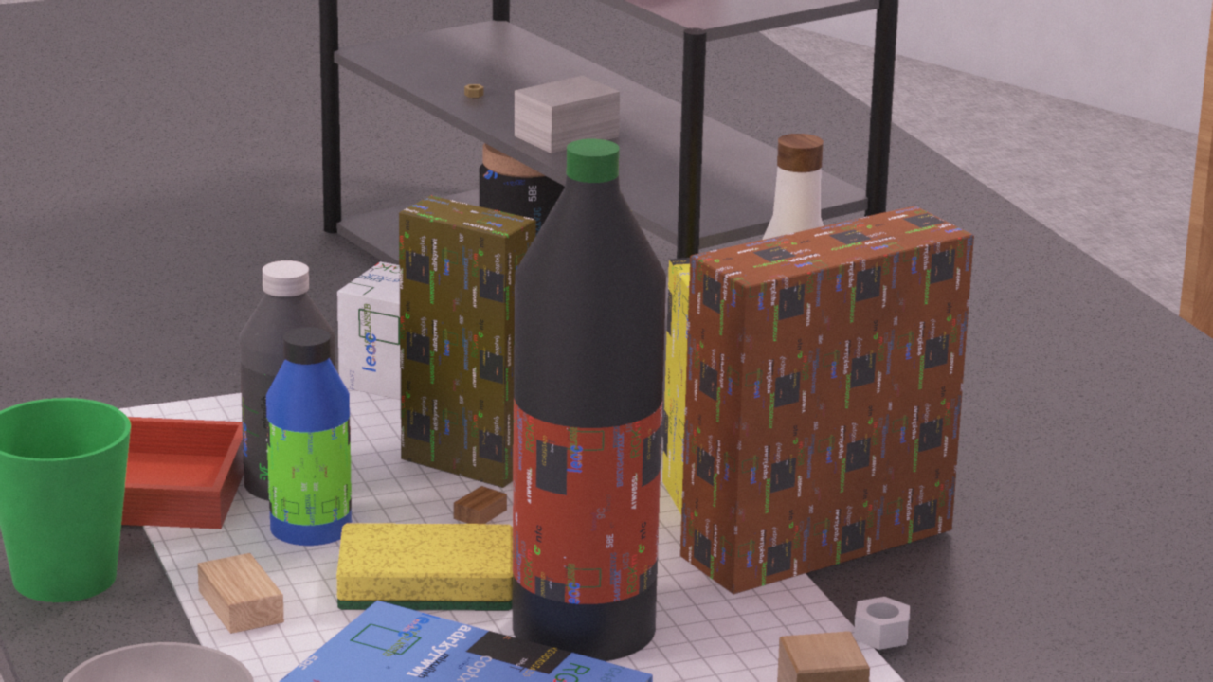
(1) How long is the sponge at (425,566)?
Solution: My estimate is 0.11m.
